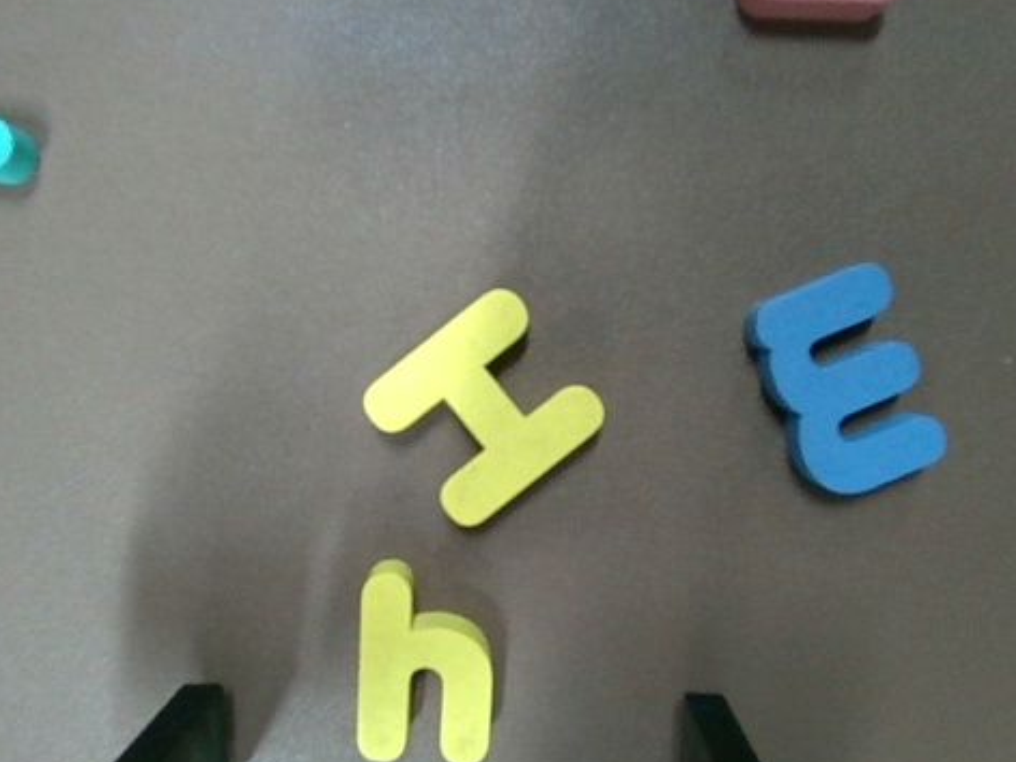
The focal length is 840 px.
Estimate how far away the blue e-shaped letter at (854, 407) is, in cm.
14.3
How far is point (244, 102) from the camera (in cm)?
14.2
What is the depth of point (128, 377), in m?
0.146
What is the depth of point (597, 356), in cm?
14.7
